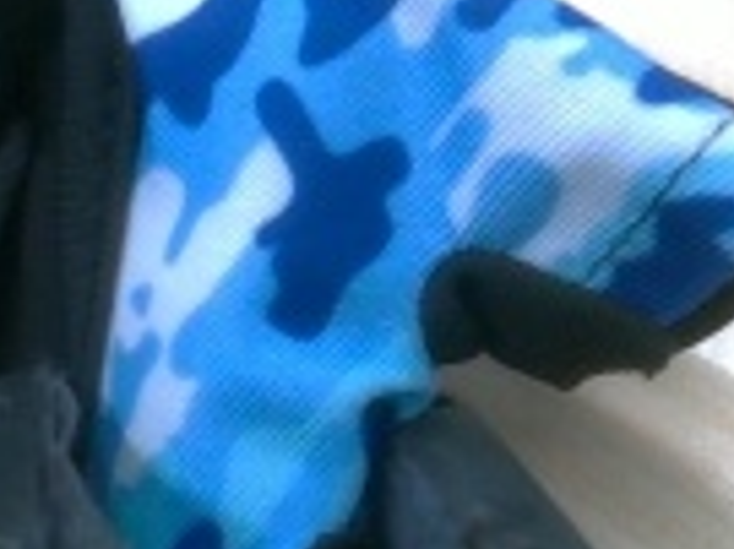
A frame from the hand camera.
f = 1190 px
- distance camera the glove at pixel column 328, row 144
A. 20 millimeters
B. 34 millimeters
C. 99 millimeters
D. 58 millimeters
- C
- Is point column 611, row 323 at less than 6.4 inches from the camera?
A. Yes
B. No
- A
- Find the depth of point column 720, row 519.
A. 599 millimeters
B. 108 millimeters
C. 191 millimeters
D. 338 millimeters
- B
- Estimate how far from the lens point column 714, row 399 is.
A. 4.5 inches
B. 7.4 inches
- A
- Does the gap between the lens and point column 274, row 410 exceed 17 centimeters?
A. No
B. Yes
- A
